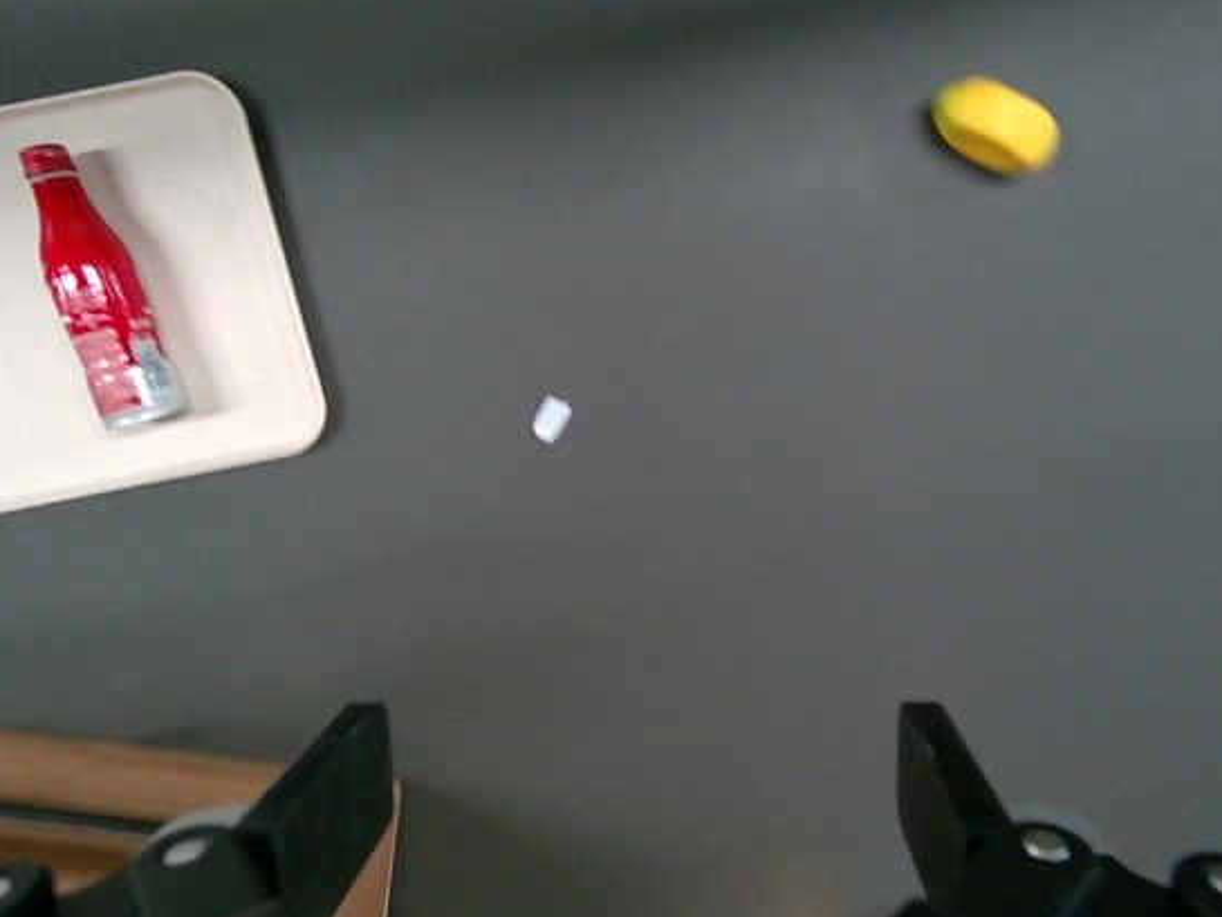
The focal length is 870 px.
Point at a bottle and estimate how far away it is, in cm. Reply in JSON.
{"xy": [88, 270], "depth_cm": 57.0}
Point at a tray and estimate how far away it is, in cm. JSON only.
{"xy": [164, 151], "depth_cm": 59.1}
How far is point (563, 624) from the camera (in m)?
0.666
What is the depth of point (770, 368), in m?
0.640
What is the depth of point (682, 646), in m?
0.675
